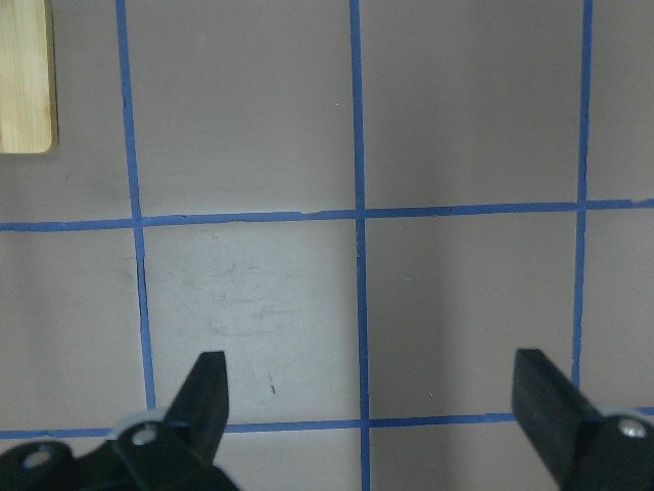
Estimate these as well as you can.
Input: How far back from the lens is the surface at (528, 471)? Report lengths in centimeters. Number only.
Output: 55
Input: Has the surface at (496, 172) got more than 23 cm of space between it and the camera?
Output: yep
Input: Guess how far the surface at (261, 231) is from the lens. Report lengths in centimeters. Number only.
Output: 51
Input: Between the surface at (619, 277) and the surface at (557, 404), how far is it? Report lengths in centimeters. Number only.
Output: 48
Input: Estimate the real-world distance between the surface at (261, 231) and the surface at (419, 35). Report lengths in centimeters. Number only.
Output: 26
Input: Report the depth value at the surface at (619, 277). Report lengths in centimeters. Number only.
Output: 52
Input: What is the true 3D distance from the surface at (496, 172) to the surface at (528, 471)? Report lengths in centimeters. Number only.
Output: 34
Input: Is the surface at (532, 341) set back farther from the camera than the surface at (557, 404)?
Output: yep
